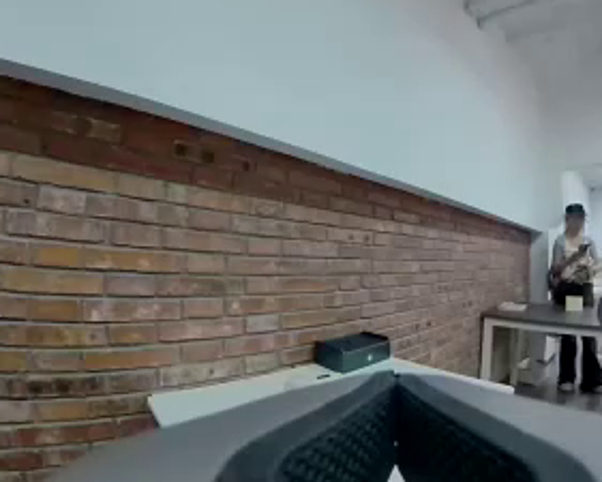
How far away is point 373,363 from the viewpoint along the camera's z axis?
43.51 inches

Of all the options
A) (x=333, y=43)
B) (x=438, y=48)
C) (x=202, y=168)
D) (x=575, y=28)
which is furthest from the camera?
(x=575, y=28)

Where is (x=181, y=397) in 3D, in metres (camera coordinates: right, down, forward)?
(-0.328, 0.407, 0.837)

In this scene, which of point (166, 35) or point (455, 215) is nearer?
point (166, 35)

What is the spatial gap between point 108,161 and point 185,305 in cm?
41.2

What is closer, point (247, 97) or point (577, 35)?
point (247, 97)

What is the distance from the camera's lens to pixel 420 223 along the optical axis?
154.1 cm

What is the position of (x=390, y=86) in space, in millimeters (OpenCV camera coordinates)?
(342, -630, 1188)

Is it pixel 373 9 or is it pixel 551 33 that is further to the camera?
pixel 551 33

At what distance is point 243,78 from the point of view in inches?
32.45

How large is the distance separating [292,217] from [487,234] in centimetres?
165.8

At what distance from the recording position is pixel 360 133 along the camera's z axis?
42.74 inches

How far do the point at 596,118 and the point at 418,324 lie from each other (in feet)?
10.141

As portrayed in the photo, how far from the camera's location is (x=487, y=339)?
1944 millimetres

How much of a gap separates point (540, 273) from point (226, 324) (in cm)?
305.4

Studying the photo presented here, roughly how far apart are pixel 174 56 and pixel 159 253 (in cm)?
48.5

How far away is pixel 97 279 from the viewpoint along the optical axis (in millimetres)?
769

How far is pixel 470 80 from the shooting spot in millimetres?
1653

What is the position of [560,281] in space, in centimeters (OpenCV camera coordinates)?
(202.0, 37.3, 202.8)

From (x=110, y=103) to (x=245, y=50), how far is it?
1.230 feet

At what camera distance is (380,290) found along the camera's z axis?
53.29 inches

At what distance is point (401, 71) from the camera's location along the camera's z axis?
1.232 m

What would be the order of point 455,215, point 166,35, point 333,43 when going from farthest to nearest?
1. point 455,215
2. point 333,43
3. point 166,35
